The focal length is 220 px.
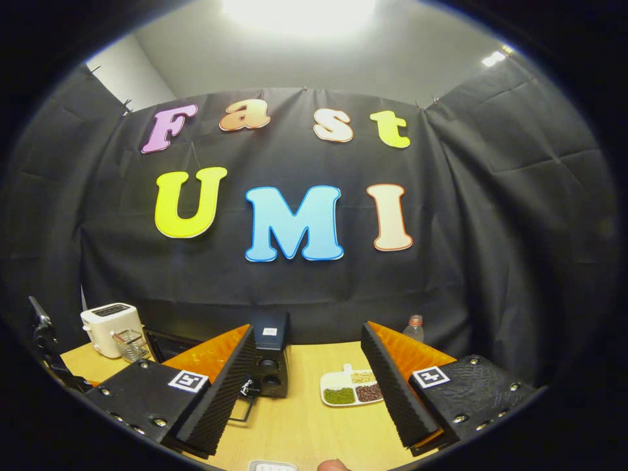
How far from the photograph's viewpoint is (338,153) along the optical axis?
0.786 meters

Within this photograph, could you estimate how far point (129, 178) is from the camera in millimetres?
642

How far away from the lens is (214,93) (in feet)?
2.533

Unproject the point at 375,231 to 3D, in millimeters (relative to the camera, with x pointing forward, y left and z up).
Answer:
(748, -224, 15)

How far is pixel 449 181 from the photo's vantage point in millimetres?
814

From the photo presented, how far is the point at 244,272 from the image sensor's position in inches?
26.35

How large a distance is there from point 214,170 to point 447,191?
99.1 centimetres

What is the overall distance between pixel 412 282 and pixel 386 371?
74.4 centimetres

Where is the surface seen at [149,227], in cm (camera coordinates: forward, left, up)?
(63.8, 63.6, 3.7)

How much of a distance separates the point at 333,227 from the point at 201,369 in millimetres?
671

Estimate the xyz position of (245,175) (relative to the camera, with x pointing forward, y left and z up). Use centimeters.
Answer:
(72.3, 25.0, 25.2)

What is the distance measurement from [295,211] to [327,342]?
1.758ft

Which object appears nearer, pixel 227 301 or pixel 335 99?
pixel 227 301

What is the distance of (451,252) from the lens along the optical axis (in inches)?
30.25

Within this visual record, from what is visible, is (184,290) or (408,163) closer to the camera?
(184,290)

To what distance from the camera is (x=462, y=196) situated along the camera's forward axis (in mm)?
760

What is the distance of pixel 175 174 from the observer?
68.6 centimetres

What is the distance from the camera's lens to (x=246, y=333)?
126 mm

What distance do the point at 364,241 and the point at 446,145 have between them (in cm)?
73.5

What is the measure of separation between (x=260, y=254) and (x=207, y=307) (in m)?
0.289
